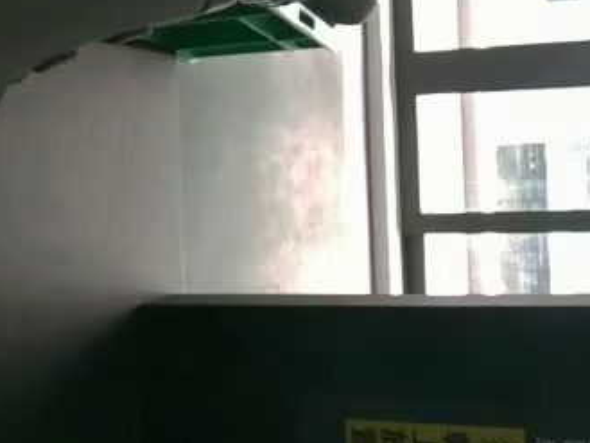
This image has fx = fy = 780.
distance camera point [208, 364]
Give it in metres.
0.465 m
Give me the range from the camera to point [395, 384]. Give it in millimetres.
414 mm
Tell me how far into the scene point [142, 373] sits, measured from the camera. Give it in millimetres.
483 mm
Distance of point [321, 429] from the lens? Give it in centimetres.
43.7 cm
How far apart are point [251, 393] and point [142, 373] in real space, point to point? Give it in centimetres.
7.0 cm
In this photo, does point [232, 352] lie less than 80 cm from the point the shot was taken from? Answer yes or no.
yes
